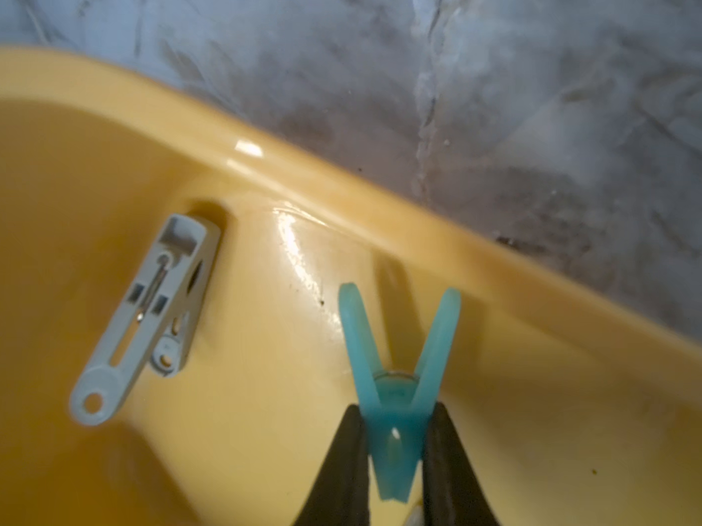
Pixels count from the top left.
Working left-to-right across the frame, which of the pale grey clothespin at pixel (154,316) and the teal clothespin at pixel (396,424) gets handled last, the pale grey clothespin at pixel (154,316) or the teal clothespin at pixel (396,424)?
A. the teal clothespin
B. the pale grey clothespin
A.

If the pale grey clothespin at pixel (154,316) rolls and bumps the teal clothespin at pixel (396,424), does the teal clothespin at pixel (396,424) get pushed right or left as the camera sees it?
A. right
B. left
A.

